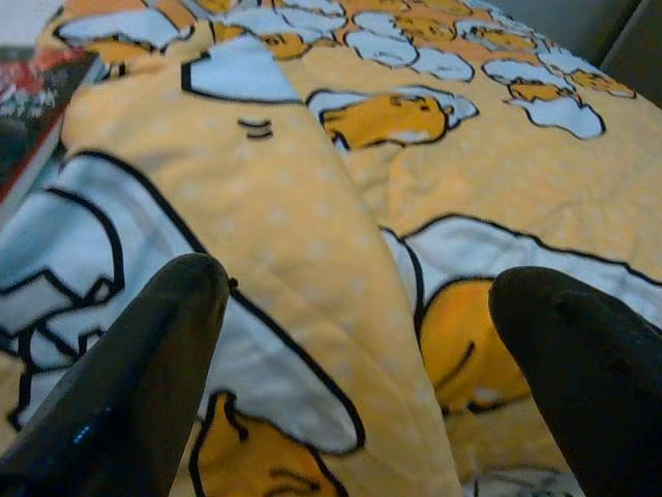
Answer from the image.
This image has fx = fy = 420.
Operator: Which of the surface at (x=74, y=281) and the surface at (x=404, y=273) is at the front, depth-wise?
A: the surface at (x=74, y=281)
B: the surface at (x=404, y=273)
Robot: A
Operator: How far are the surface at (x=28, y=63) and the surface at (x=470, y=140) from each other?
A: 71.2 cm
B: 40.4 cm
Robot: B
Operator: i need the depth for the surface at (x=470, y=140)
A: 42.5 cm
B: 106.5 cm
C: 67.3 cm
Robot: A
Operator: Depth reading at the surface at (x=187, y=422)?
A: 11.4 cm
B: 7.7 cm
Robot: B
